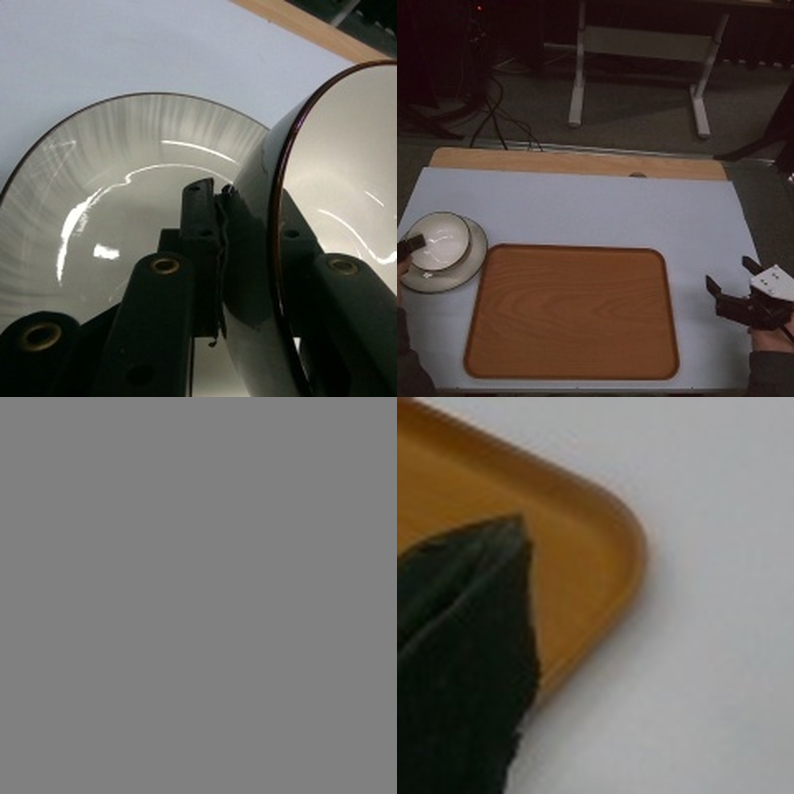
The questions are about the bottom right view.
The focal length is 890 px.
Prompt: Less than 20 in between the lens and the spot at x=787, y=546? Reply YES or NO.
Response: YES

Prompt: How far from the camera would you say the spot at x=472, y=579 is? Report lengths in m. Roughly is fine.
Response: 0.08 m.

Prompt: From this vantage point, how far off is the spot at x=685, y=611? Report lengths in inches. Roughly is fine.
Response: Maybe 10 in.

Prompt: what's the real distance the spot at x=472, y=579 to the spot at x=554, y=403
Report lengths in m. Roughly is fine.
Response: Somewhere around 0.25 m.

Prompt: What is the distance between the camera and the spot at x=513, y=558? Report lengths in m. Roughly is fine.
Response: Roughly 0.09 m from the viewpoint.

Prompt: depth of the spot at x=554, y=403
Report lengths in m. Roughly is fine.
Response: About 0.32 m.

